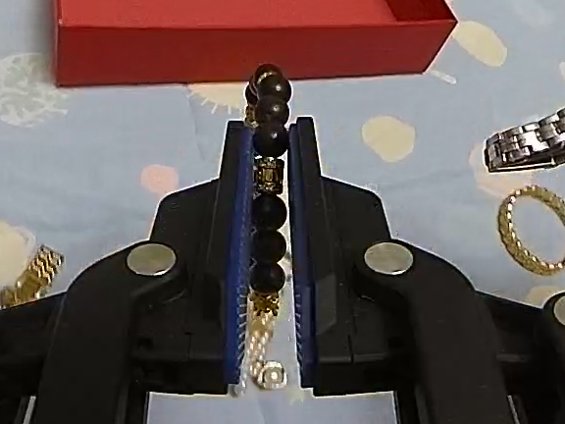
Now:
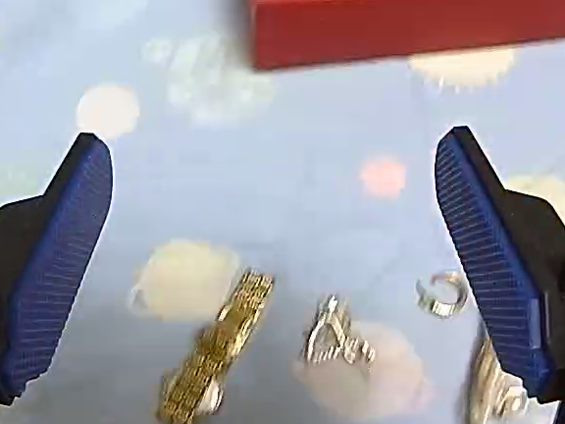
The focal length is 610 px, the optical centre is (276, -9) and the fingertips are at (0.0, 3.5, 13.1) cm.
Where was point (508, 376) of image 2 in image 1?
[265, 351]
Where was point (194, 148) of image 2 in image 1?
[1, 146]
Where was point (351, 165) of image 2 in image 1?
[132, 168]
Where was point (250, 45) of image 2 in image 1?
[54, 64]
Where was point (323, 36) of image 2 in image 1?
[116, 60]
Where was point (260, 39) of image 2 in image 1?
[61, 59]
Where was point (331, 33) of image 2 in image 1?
[119, 56]
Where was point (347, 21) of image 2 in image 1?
[133, 45]
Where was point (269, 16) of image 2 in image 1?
[69, 39]
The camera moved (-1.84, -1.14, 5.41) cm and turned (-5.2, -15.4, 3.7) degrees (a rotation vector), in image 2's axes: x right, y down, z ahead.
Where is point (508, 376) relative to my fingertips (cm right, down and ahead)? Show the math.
Match in image 1: (265, 351)
Lens distortion: too large to triangulate
Estimated depth ≈ 18.8 cm
Right of the camera ≈ 8.9 cm
Down from the camera ≈ 14.8 cm
From the fingertips = (right, down, depth) - fingertips = (8.9, 14.8, 18.8) - (0.0, 3.5, 13.1) = (8.9, 11.3, 5.7) cm
Between the fingers? no
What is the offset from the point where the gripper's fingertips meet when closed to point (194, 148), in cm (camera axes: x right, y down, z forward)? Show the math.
Match in image 1: (1, 146)
Lens distortion: too large to triangulate
Estimated depth ≈ 25.6 cm
Right of the camera ≈ -3.5 cm
Down from the camera ≈ 6.8 cm
From the fingertips = (right, down, depth) - fingertips = (-3.5, 6.8, 25.6) - (0.0, 3.5, 13.1) = (-3.5, 3.3, 12.5) cm
Between the fingers? no
